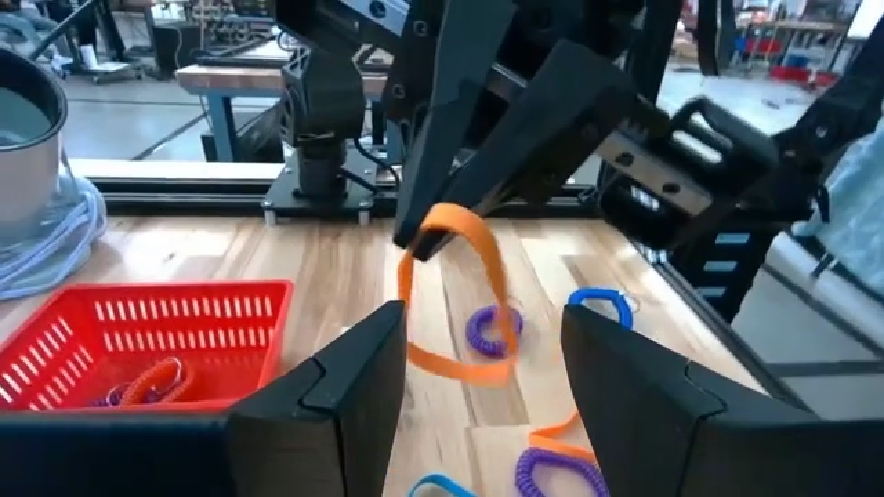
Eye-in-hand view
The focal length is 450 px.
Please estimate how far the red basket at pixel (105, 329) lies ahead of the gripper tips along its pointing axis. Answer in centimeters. 17.7 cm more.
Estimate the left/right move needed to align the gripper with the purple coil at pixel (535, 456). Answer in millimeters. Close to 43 mm to the right.
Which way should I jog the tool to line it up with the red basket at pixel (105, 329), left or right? Left, I think.
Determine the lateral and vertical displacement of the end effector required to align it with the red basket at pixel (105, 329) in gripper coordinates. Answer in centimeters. It's 25.0 cm to the left and 10.2 cm down in the gripper's frame.
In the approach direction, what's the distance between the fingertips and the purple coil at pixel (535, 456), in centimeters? About 11.1 cm along the axis.
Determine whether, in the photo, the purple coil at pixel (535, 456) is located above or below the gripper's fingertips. The purple coil at pixel (535, 456) appears below the gripper's fingertips in the photo.
